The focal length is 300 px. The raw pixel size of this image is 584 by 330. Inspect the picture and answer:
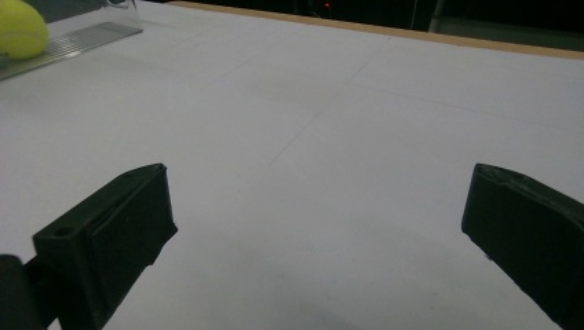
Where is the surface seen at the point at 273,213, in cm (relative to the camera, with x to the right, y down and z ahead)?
(-1.0, 2.7, 17.0)

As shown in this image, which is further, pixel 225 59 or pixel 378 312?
pixel 225 59

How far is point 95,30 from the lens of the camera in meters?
0.399

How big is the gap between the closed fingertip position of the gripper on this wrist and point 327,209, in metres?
0.062

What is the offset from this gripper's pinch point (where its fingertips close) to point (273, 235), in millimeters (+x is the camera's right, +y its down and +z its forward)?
(-18, 29, 46)

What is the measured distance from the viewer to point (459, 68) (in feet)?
0.998

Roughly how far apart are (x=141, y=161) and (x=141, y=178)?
0.144 meters

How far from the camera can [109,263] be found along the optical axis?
6.2 cm

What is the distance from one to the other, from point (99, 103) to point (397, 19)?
4.946 ft

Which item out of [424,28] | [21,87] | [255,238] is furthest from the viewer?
[424,28]

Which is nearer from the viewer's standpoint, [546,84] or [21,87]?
[546,84]

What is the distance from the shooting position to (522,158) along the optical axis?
0.656 feet

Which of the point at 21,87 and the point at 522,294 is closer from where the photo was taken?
the point at 522,294

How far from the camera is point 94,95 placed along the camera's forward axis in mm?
284

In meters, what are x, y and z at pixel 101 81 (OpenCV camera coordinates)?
(-0.195, -0.087, 0.306)

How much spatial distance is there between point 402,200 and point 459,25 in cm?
143.9

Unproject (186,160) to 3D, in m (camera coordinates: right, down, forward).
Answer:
(-0.072, -0.004, 0.208)

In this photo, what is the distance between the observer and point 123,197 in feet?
0.229

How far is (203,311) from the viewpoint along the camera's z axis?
13.0cm

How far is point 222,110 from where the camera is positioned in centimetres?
25.5

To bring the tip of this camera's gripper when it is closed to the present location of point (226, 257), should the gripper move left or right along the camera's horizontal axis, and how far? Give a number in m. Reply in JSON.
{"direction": "left", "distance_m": 0.041}

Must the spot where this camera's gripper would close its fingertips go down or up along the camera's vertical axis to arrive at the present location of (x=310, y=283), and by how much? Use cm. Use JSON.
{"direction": "down", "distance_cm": 4.6}

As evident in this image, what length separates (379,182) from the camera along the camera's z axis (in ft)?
0.612

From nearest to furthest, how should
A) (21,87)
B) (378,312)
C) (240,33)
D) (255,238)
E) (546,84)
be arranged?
(378,312) → (255,238) → (546,84) → (21,87) → (240,33)

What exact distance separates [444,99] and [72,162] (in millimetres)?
297

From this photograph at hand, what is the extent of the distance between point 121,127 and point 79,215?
0.679 ft

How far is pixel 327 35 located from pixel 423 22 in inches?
47.94
